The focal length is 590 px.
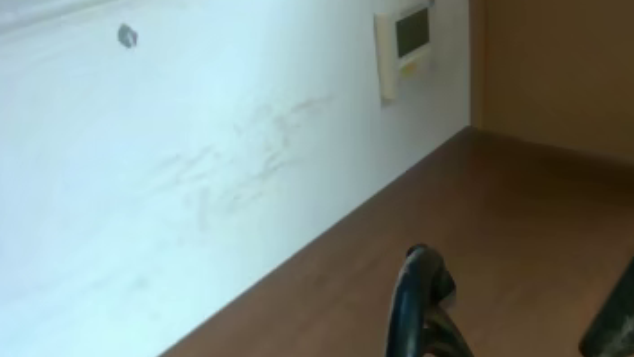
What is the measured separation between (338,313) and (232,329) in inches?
4.93

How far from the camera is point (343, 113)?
2.627 feet

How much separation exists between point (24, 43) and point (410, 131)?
560 mm

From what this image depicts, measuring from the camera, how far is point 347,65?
30.82 inches

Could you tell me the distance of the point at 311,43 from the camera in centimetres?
73.0

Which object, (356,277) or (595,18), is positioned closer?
(356,277)

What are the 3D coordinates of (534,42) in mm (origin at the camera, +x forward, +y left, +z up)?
(911, -346, 218)

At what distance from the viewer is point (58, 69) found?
53.2 centimetres

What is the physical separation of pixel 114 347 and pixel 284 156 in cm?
28.8

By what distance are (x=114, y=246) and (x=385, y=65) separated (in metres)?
0.433

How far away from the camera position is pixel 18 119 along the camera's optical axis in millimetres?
519

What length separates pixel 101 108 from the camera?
0.566 m

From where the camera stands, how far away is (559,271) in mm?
680

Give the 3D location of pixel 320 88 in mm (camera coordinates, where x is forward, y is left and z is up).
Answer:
(759, -7, 112)

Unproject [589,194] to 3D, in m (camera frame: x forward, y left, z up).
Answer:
(0.815, -0.403, -0.022)

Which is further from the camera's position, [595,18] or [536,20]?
[536,20]

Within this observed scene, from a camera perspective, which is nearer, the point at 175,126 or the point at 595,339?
the point at 595,339

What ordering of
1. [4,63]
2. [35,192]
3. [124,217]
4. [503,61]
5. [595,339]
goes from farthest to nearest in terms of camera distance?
[503,61] → [124,217] → [35,192] → [4,63] → [595,339]

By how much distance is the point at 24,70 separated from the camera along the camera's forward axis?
20.23 inches

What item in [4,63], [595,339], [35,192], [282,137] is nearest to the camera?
[595,339]

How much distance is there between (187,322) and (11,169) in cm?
26.3

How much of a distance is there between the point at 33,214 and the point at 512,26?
732mm

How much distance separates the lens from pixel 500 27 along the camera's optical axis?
0.946 m
